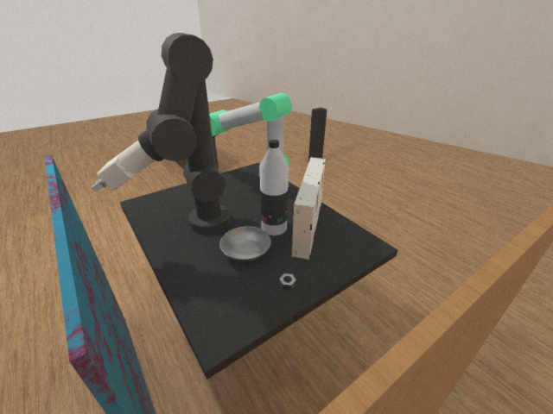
Give me the depth of the bottle at (274, 191). Write numbers in words.
Answer:
eight hundred seventy-seven millimetres
depth check: the bowl at (244, 243) vs the box at (308, 208), which is farther
Answer:
the bowl
More than 850 millimetres between the camera and the spot at (287, 339)? True or false?
Answer:
true
Order the spot at (311, 348) and the nut at (287, 279) by distance to the camera: which is closest?
Answer:
the nut at (287, 279)
Of the spot at (505, 332) and the spot at (238, 253), which is a longer way from the camera?
Answer:
the spot at (505, 332)
Given 500 millimetres, is the spot at (282, 98) nearer the camera than that? True or false?
Answer:
false
What's the distance to the spot at (119, 179) from the camera position? Write numbers in words.
Answer:
seven hundred fifty-eight millimetres
